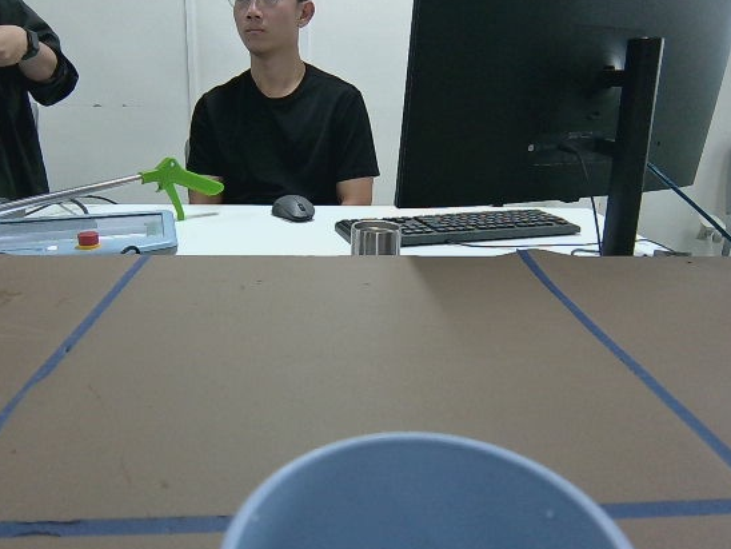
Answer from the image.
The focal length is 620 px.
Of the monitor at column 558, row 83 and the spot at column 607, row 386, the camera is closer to the spot at column 607, row 386.
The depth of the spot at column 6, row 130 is 1565 mm.
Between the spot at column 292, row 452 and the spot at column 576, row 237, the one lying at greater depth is the spot at column 576, row 237.
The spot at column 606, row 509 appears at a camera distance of 293 mm.
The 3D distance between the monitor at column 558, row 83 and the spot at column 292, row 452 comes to 601 mm.
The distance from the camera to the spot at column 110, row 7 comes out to 2299 mm.
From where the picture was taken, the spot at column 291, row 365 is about 422 mm away.
